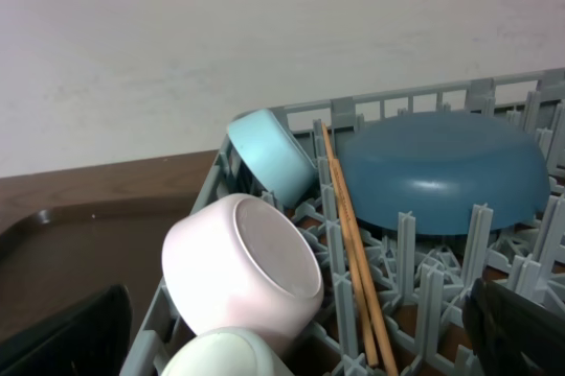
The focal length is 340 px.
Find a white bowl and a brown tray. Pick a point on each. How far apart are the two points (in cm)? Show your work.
White bowl: at (239, 261), depth ~ 19.8 cm
Brown tray: at (78, 249), depth ~ 42.0 cm
Gap across the image ~ 23.8 cm
Depth gap = 42.0 - 19.8 = 22.2 cm
Straight-line distance = sqrt(gap across the image**2 + depth gap**2) = sqrt(23.8**2 + 22.2**2) = 32.5 cm
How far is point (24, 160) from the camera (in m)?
0.648
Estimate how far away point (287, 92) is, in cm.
57.2
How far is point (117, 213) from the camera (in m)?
0.479
